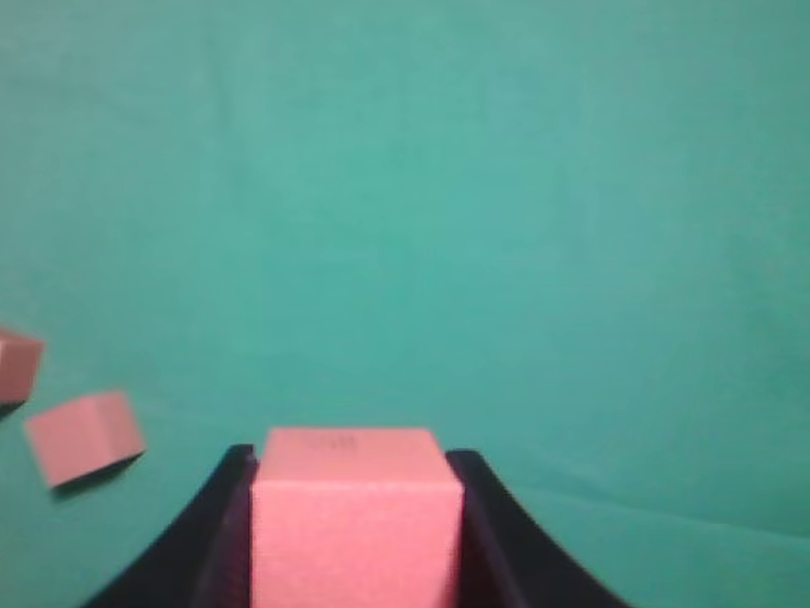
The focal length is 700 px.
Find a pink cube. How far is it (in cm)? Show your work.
Location: (355, 507)
Endpoints: (253, 544), (458, 544)
Apparent size = 458 - 253 = 205 px
Real size: about 2.8 cm
Distance = focal length * real size / apparent size = 700 * 2.8 / 205 = 9.6 cm
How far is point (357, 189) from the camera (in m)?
0.302
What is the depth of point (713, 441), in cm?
27.4
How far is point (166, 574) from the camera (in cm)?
7.9
